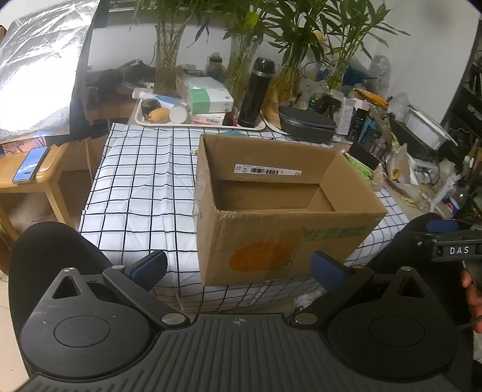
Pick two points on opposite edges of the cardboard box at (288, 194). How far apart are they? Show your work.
Physical span: about 21.8 cm
Edges: (284, 141), (295, 276)
Apparent span = sqrt((295 - 284)^2 + (276 - 141)^2) = 135 px
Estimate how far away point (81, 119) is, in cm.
56.4
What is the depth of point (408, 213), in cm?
60.1
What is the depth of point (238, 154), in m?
0.352
